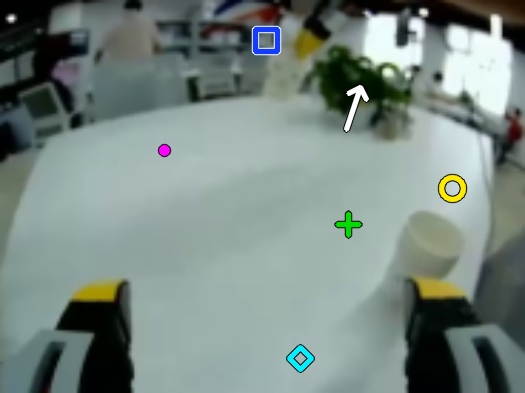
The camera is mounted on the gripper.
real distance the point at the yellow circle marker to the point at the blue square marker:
5823mm
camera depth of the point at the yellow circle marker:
497mm
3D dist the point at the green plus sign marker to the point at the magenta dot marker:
485mm
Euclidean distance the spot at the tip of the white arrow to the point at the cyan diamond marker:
795mm
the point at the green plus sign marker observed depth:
377mm
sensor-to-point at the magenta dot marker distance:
592mm
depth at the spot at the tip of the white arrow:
713mm
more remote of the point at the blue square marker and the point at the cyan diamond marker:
The point at the blue square marker
